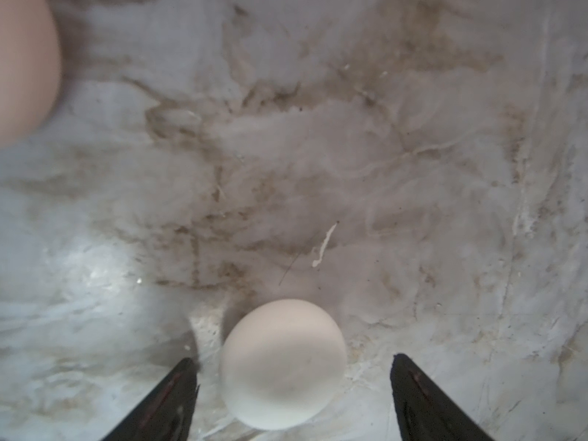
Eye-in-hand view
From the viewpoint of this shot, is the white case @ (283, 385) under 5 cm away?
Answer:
Nope.
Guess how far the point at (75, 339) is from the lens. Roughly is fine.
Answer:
8 cm.
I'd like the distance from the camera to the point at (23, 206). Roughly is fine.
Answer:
7 cm.
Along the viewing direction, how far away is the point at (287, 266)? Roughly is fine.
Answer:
10 cm.
